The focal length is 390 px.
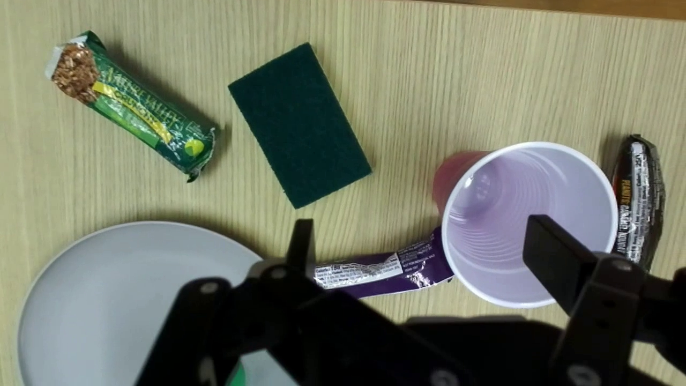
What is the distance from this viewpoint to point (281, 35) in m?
0.307

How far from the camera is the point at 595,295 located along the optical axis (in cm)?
9.8

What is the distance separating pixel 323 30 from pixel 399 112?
87 millimetres

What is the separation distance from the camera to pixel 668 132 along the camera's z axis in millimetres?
316

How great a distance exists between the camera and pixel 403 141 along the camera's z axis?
0.321 meters

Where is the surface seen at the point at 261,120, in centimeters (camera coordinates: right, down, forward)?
(-6.4, -5.6, 30.0)

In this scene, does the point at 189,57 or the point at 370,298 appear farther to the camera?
the point at 370,298

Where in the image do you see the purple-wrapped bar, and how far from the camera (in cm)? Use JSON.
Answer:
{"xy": [386, 271], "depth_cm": 31.3}

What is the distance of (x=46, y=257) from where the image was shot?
34.3cm

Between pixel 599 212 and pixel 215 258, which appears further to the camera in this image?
pixel 215 258

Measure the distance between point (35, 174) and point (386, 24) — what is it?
314 mm

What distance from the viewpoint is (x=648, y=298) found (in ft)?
0.361

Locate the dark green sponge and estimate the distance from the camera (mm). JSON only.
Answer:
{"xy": [300, 126], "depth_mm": 300}

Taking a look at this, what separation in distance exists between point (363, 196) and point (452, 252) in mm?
115

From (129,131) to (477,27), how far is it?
27.9 cm

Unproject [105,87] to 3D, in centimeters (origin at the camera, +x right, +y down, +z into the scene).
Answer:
(-17.7, -7.8, 29.0)

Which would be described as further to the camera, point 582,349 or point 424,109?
point 424,109

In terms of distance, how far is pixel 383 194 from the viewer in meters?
0.329

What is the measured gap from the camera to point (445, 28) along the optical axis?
12.00 inches
